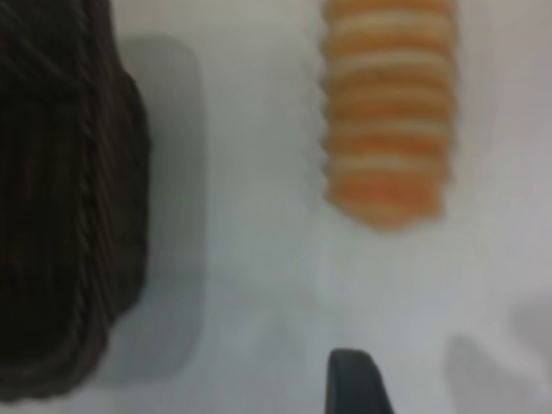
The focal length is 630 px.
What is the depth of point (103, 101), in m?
0.273
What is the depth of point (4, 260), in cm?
39.8
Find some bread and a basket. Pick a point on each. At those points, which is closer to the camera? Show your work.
Bread: pixel (389, 45), depth ~ 29.1 cm
Basket: pixel (17, 152), depth ~ 40.6 cm
Compare the depths: 29.1 < 40.6
Closer: bread
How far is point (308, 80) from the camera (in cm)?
34.8
